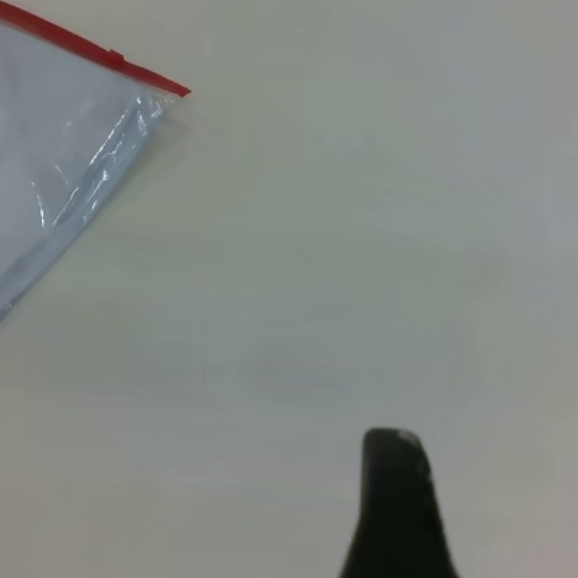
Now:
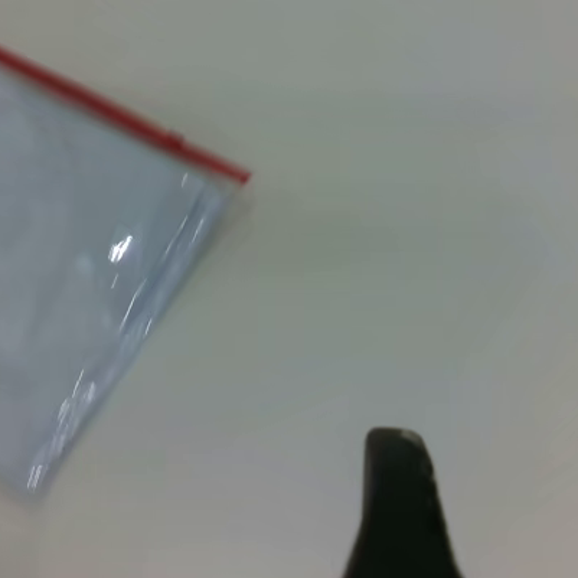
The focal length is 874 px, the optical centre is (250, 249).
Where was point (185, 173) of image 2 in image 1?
[121, 91]
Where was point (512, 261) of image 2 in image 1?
[435, 181]
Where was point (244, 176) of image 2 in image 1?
[182, 91]
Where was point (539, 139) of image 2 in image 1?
[460, 80]
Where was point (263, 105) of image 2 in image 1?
[200, 38]
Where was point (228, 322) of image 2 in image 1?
[159, 223]
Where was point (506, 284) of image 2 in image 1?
[429, 201]
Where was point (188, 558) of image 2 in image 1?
[108, 437]
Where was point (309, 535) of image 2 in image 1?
[233, 417]
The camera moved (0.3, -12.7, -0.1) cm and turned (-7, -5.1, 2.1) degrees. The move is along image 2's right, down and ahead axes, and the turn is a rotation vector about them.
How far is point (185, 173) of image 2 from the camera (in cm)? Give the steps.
In image 1: (121, 91)
Lens distortion: small
Without the rotation = (121, 91) rotated by (7, 5.1, -2.1) degrees = (189, -17)
Parallax in y = -17 − 173 = -190 px
Pixels from centre = -17 − 249 = -266 px
Depth = (focal length × move down − pixels from centre × move ahead) / parallax = (874 × (-12.7) − (-266) × (-0.1)) / (-190) = (-11099.8 − 26.6) / (-190) = -11126.4 / (-190) = 58.6 cm
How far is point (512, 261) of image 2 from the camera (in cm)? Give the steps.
In image 1: (435, 181)
Lens distortion: small
Without the rotation = (435, 181) rotated by (7, 5.1, -2.1) degrees = (518, 60)
Parallax in y = 60 − 261 = -201 px
Pixels from centre = 60 − 249 = -189 px
Depth = (focal length × move down − pixels from centre × move ahead) / parallax = (874 × (-12.7) − (-189) × (-0.1)) / (-201) = (-11099.8 − 18.9) / (-201) = -11118.7 / (-201) = 55.3 cm
